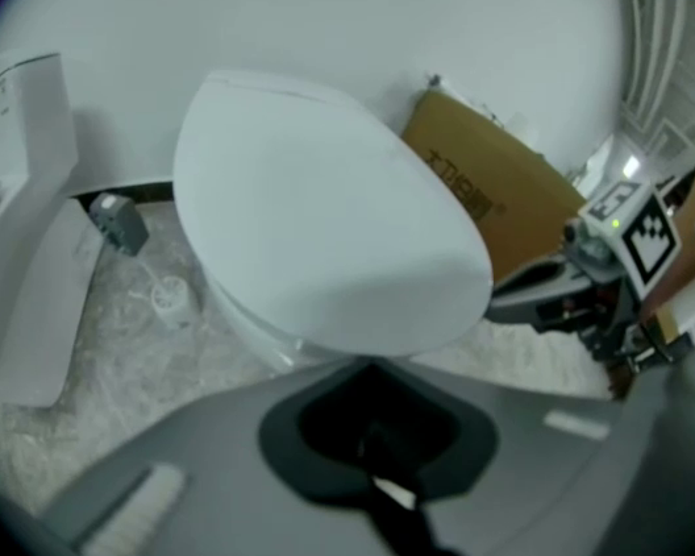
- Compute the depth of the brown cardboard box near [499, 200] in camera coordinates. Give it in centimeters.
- 45.6 centimeters
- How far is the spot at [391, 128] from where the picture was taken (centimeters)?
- 72.5 centimeters
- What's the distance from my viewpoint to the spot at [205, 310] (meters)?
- 0.522 meters
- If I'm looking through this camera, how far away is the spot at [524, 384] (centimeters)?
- 72.9 centimeters
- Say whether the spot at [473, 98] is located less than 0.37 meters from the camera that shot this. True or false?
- false
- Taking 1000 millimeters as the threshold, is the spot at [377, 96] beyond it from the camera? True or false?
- false
